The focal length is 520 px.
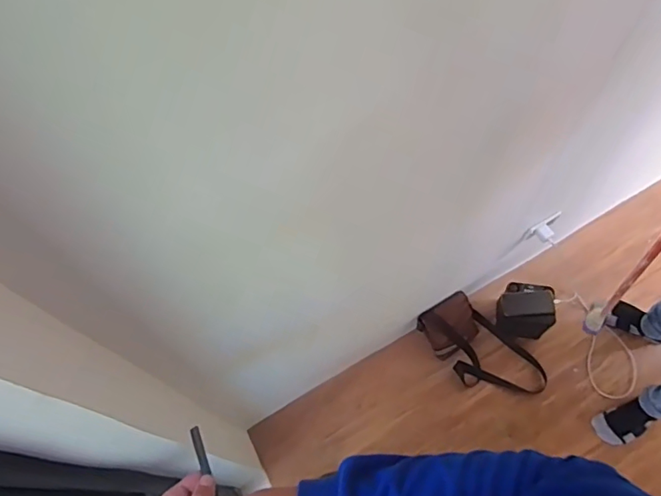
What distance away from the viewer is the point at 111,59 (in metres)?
0.630

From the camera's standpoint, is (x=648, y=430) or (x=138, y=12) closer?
(x=138, y=12)

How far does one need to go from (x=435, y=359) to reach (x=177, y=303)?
1132 mm

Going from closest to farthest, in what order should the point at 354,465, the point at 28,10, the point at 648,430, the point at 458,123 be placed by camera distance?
the point at 354,465, the point at 28,10, the point at 458,123, the point at 648,430

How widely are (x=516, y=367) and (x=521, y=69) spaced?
1212mm

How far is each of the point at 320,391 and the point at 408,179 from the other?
1038 mm

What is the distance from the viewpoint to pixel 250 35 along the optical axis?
73.4 cm

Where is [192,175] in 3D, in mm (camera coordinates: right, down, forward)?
(-212, -111, 797)

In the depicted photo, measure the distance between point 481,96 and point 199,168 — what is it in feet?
1.543

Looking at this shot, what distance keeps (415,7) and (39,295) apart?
0.686 meters

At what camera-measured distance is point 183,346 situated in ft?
2.909

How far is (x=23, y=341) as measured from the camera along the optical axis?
2.311 ft

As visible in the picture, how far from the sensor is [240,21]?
28.14 inches

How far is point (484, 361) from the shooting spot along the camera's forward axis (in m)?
1.772

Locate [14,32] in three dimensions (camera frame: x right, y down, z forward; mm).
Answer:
(-307, -210, 509)

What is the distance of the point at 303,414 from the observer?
173.0 centimetres

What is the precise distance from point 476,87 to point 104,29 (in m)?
0.554

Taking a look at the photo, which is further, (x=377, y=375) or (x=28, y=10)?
(x=377, y=375)

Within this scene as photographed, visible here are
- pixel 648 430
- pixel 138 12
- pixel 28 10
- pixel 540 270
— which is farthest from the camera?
pixel 540 270

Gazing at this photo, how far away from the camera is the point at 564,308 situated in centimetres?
182.7

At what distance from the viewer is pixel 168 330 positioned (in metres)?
0.860

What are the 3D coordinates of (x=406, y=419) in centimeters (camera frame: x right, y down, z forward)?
(25.8, 58.1, 174.6)

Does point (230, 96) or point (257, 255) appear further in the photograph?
point (257, 255)
